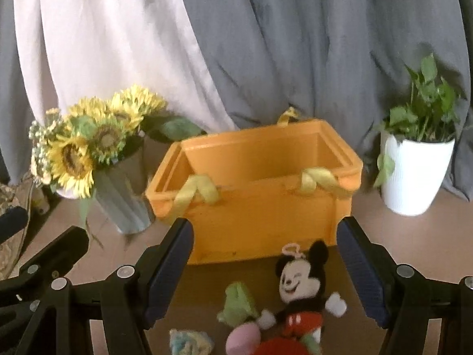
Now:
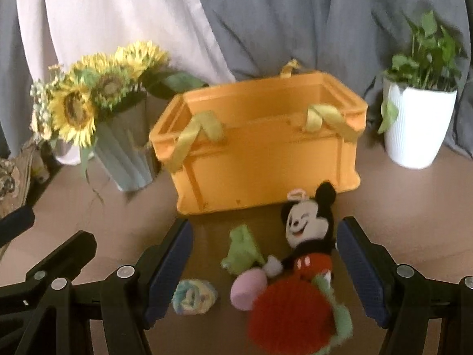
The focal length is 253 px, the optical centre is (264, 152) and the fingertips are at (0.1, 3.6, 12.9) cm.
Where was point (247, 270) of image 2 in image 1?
[242, 324]
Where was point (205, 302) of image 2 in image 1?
[202, 352]
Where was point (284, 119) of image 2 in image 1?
[279, 182]
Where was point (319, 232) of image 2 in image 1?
[311, 291]
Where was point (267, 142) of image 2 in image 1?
[263, 203]
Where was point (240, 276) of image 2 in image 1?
[235, 329]
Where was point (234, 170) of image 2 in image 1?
[230, 226]
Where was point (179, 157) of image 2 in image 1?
[175, 215]
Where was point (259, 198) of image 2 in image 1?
[254, 252]
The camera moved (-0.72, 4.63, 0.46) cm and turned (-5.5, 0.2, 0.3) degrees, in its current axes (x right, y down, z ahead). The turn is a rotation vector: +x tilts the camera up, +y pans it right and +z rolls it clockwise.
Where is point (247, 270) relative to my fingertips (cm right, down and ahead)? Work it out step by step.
In image 1: (242, 324)
Lens distortion: too large to triangulate
Estimated depth ≈ 26.5 cm
Right of the camera ≈ -1.9 cm
Down from the camera ≈ 13.4 cm
From the fingertips = (right, down, depth) - fingertips = (-1.9, 13.4, 26.5) - (0.1, 3.6, 12.9) = (-2.0, 9.8, 13.6) cm
Would the fingertips close on that exact spot? no
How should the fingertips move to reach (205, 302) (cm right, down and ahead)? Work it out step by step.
In image 1: (202, 352)
Lens distortion: too large to triangulate
Estimated depth ≈ 22.6 cm
Right of the camera ≈ -6.2 cm
Down from the camera ≈ 15.7 cm
From the fingertips = (right, down, depth) - fingertips = (-6.2, 15.7, 22.6) - (0.1, 3.6, 12.9) = (-6.3, 12.1, 9.7) cm
Would the fingertips close on that exact spot? no
